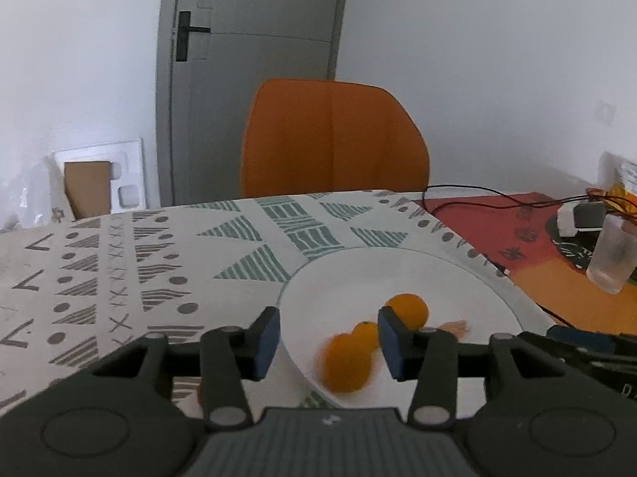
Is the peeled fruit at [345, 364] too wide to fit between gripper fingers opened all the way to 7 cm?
no
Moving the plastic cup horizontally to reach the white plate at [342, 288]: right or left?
left
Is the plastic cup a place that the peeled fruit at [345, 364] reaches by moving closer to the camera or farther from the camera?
farther
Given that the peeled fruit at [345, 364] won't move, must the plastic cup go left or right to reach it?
left
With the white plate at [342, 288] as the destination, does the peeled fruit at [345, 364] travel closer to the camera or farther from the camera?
farther
